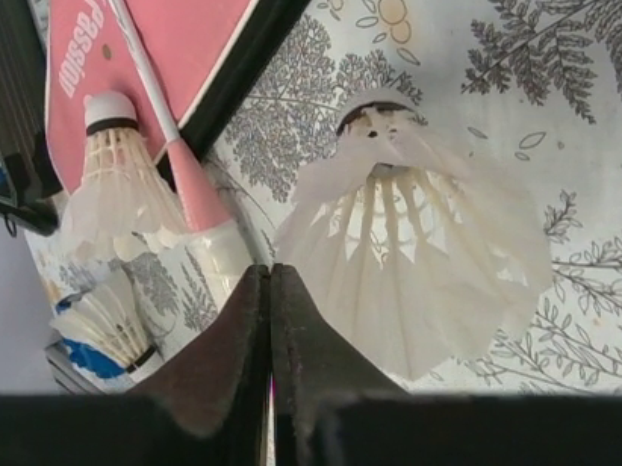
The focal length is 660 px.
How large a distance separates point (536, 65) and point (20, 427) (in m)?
0.172

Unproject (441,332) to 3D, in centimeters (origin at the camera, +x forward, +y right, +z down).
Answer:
(18.7, 3.6, 2.7)

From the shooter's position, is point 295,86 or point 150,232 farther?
point 150,232

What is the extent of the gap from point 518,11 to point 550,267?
74mm

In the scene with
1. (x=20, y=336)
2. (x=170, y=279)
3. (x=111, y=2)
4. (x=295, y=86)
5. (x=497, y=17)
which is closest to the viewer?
(x=497, y=17)

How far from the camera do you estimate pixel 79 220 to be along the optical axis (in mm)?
304

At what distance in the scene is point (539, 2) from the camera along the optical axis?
0.169m

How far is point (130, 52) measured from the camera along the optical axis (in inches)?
11.89

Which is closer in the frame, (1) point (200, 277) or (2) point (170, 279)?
(1) point (200, 277)

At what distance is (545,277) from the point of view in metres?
0.196

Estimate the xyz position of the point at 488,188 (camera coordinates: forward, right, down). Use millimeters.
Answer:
(188, 50, -13)

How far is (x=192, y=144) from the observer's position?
0.312 m

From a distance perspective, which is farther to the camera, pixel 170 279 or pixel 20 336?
pixel 20 336

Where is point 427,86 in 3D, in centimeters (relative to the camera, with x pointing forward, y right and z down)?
(20.7, 3.7, -4.6)

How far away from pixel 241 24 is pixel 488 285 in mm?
134

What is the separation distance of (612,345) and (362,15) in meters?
0.127

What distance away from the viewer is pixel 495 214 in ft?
0.613

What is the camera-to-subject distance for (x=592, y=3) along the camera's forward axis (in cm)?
16.0

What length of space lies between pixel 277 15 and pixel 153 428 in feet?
0.715

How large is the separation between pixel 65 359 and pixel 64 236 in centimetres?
50.7

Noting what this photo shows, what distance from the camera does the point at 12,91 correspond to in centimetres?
42.2

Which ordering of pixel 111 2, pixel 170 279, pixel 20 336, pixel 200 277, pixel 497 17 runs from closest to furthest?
pixel 497 17, pixel 111 2, pixel 200 277, pixel 170 279, pixel 20 336

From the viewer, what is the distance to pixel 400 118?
0.200 meters
